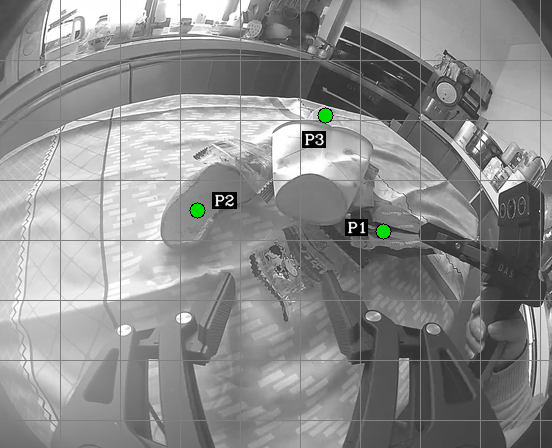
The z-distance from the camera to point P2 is 13 cm.
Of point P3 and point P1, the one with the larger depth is point P3.
